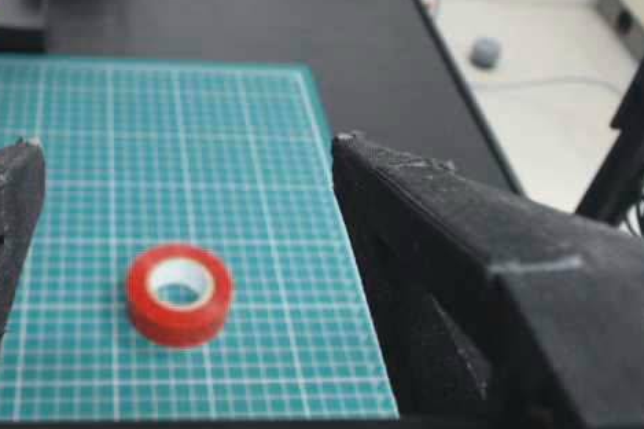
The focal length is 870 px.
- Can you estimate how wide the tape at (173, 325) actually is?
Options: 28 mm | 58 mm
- 58 mm
